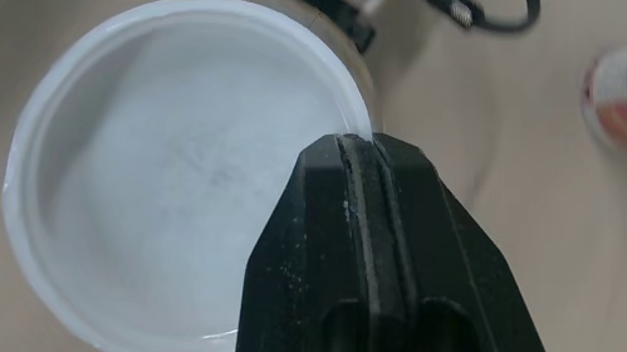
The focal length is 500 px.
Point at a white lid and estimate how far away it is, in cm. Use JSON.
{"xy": [160, 137], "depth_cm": 10.8}
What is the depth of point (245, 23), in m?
0.098
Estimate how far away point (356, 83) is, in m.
0.105
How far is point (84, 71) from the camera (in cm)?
9.4
